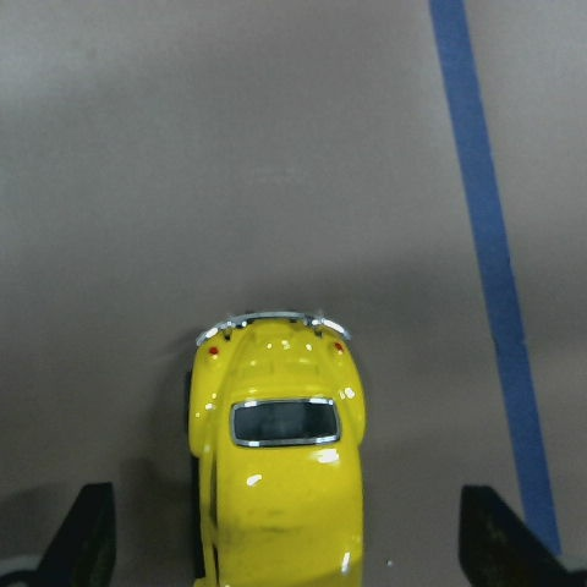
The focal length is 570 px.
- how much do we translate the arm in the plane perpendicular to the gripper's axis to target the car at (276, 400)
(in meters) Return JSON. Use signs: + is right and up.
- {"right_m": -0.003, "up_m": 0.034}
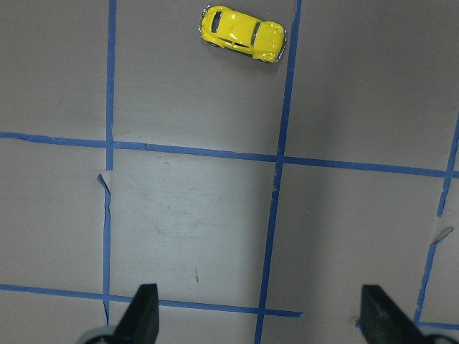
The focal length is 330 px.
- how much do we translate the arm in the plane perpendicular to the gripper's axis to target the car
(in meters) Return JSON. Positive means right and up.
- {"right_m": -0.022, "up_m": 0.207}
